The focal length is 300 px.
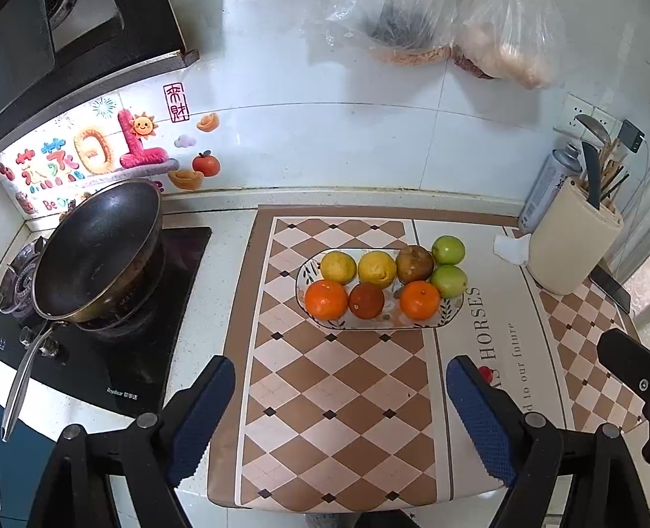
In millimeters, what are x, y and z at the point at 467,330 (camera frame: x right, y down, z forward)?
(235, 110, 446)

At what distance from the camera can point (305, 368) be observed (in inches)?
16.42

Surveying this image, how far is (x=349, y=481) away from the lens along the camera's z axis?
12.28 inches

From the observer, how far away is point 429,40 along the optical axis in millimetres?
297

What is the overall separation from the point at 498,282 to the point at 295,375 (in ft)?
1.34

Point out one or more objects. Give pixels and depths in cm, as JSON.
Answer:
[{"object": "checkered mat", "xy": [337, 406], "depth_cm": 38.0}]

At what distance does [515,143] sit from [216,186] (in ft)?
2.10

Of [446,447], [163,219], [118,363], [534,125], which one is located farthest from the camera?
[163,219]

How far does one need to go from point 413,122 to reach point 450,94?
0.292ft

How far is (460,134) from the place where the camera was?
0.49 meters

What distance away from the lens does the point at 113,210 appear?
49.1 centimetres

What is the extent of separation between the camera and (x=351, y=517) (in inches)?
31.05

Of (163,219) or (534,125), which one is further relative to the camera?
(163,219)

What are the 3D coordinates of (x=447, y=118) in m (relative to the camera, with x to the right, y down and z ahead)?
(0.220, -0.269, 0.468)

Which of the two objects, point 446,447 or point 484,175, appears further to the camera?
point 484,175

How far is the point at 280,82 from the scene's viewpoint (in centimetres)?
43.1

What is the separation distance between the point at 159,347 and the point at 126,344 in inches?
2.93

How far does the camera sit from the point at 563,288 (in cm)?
46.1
